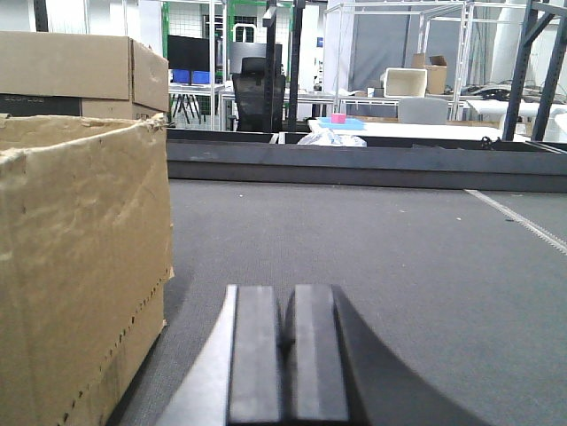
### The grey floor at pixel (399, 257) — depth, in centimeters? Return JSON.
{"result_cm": 60.9}

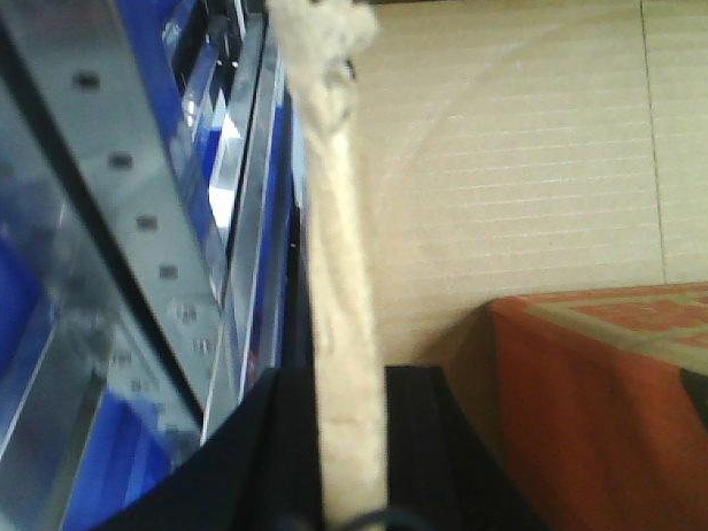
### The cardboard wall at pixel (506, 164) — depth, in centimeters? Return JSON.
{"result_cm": 26.3}

